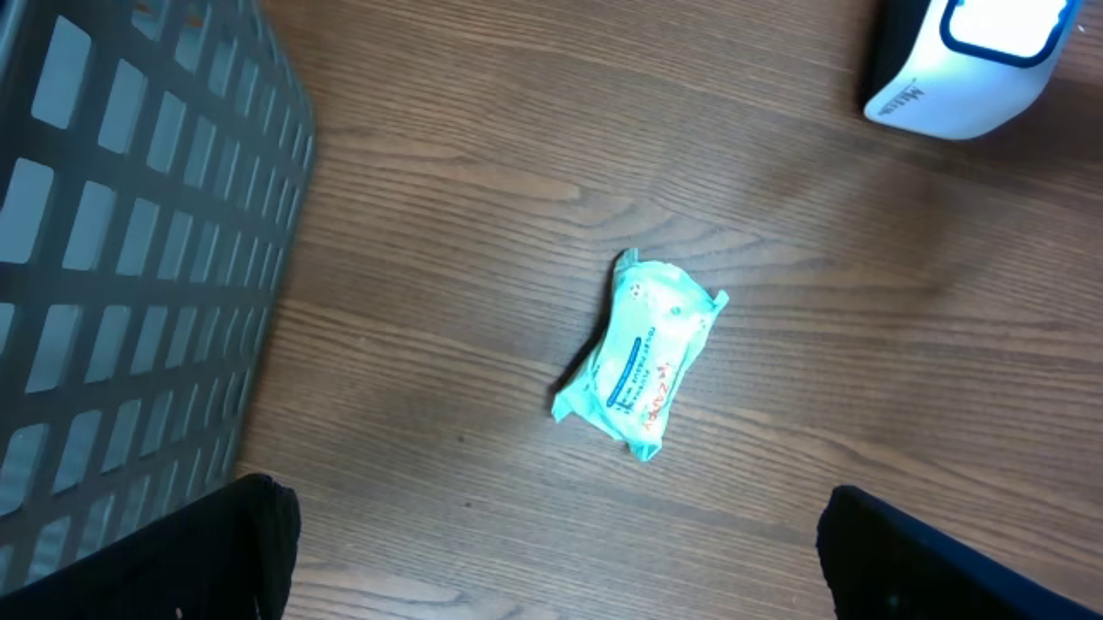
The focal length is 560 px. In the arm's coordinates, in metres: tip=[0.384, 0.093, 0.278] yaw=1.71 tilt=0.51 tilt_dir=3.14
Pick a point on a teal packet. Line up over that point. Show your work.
Teal packet: pixel (617, 393)
Going straight down, the gripper lands at: (519, 381)
Offset right in the picture ≈ 0.062 m
Offset up in the picture ≈ -0.005 m
Picture right, in the arm's axes = (cos(yaw), sin(yaw)) = (cos(1.71), sin(1.71)) = (-0.139, 0.990)
Picture up, in the arm's axes = (-sin(yaw), cos(yaw)) = (-0.990, -0.139)
Move = offset right × picture right + offset up × picture up = 0.062 × (-0.139, 0.990) + (-0.005) × (-0.990, -0.139) = (-0.004, 0.062) m
Target = tip + move = (0.384, 0.093) + (-0.004, 0.062) = (0.380, 0.155) m
Distance to move = √((-0.004)² + 0.062²) = 0.062 m
Lined up already (within 0.02 m)? 0.062 ≥ 0.02, so no
